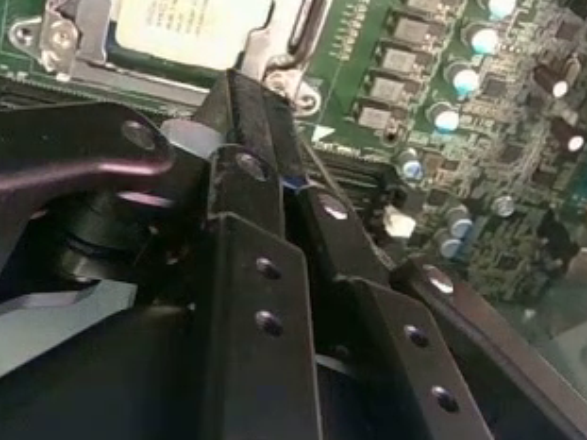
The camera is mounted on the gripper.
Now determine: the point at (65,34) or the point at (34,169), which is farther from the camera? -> the point at (65,34)
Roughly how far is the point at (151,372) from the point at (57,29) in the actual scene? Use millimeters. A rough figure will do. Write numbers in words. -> one hundred sixty-nine millimetres
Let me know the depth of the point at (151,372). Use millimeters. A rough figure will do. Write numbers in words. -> seventy-nine millimetres
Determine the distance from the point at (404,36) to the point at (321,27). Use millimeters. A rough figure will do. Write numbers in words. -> twenty-seven millimetres
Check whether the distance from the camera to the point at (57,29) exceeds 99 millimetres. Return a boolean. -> true
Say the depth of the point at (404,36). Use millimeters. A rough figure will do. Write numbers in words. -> two hundred thirty-six millimetres
